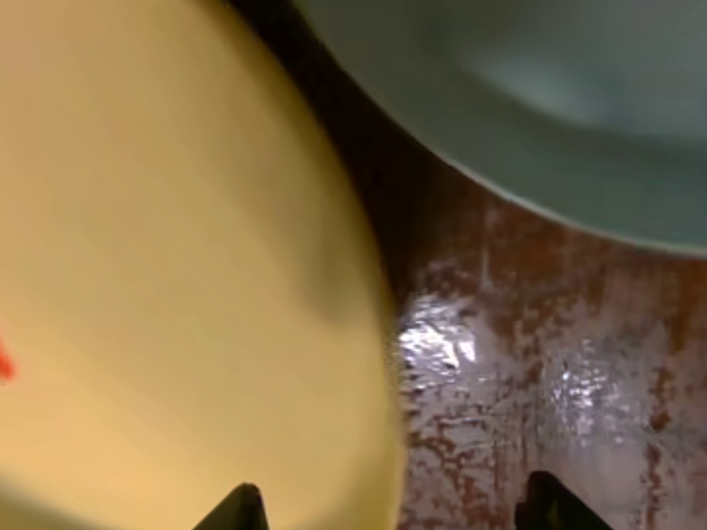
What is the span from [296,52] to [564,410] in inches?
4.07

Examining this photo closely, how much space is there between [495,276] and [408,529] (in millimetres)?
83

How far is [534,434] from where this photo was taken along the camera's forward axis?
0.158 m

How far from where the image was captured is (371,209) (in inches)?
5.57

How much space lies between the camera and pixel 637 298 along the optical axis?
0.454 feet

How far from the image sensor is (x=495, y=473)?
0.165m

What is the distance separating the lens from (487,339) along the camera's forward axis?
5.88 inches

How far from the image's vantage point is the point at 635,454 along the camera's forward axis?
155 mm

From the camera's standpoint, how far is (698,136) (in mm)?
116

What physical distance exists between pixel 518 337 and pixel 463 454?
0.038 metres

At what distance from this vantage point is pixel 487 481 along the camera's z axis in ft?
0.548

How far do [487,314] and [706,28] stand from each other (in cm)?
7.1

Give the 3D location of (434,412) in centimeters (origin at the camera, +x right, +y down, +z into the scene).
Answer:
(2.1, 3.8, 16.1)

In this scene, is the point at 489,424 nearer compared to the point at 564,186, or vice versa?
the point at 564,186

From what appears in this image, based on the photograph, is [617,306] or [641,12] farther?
[617,306]

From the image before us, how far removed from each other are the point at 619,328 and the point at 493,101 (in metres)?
0.061

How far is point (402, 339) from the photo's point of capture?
0.503 ft

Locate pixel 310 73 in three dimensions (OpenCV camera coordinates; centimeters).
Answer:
(-0.8, -3.8, 13.1)

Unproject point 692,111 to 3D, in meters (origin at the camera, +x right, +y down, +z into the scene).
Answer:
(0.062, -0.028, 0.115)

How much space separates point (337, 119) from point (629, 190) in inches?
2.33

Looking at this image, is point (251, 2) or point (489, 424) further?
point (489, 424)
